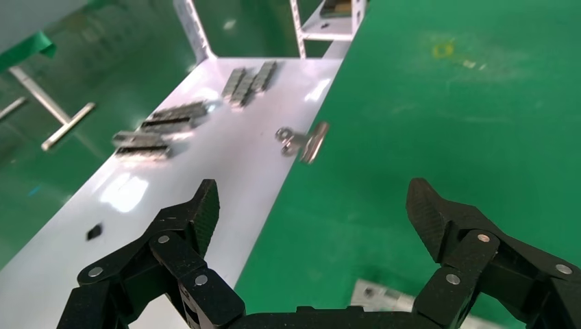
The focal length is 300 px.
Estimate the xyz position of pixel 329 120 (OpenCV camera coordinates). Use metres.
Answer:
(0.052, -0.063, 0.399)

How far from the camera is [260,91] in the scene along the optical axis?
603mm

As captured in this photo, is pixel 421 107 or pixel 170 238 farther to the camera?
pixel 421 107

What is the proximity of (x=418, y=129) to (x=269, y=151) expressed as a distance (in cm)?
22.7

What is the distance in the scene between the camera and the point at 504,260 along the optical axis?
0.102 meters

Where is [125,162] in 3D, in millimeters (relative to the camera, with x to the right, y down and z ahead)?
(-298, -11, 534)

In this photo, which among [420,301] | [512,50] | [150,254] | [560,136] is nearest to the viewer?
[420,301]

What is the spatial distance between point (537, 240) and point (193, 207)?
28.4 centimetres

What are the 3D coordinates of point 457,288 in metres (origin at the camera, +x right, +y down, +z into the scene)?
(0.046, 0.033, 0.082)

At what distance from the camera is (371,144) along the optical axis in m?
0.359

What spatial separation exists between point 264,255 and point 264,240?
0.016 meters

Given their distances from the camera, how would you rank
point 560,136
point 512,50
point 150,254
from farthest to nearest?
point 512,50 > point 560,136 > point 150,254

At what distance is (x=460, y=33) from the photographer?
1.541 feet

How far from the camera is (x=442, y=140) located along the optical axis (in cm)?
34.2

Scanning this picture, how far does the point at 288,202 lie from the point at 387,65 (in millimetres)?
274

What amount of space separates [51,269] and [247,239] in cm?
30.3

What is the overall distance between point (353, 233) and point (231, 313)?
22.8 cm

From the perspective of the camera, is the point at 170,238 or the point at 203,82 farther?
the point at 203,82

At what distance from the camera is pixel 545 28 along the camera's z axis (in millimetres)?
437

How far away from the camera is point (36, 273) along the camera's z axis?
432 millimetres

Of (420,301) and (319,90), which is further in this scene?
(319,90)

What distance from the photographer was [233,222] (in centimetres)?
40.5

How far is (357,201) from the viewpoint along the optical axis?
0.312m
